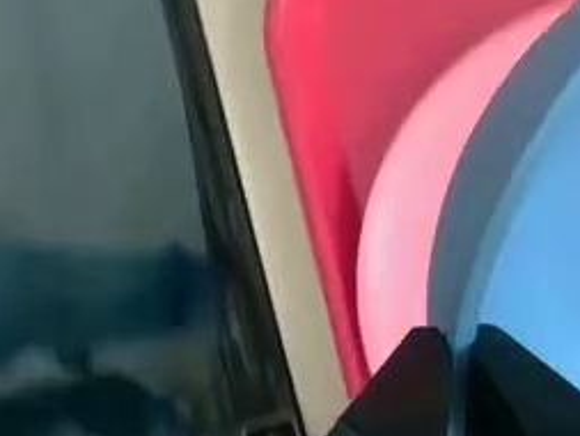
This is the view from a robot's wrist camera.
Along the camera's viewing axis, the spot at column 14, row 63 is 170 cm out.
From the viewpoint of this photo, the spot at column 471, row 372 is 9 cm away.
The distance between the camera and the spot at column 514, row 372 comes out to 8 cm.
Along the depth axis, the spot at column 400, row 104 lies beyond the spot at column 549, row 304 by 22 cm.
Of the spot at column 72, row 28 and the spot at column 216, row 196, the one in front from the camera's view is the spot at column 216, row 196.
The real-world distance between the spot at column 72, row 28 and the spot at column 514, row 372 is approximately 168 cm.
